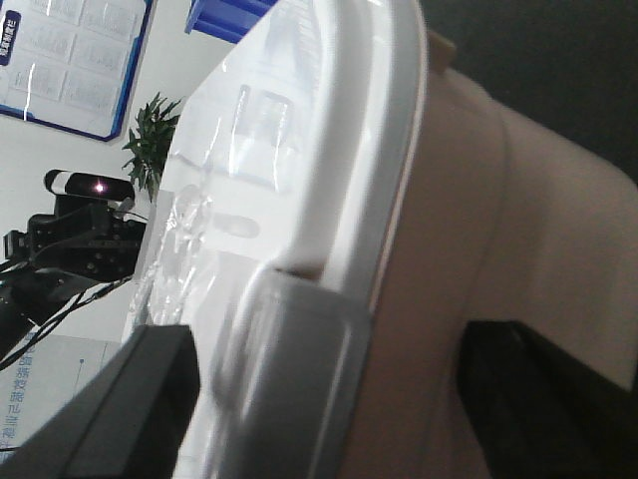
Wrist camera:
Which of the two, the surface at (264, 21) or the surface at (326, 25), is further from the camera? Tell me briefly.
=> The surface at (264, 21).
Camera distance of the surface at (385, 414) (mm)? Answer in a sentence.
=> The camera is 92 mm from the surface at (385, 414).
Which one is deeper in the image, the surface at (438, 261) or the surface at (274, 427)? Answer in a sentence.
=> The surface at (438, 261) is further.
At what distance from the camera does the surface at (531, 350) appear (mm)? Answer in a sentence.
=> The depth is 91 mm.
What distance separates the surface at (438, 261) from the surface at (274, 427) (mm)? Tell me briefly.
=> roughly 48 mm
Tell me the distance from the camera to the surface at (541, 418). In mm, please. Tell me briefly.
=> 74 mm or so.
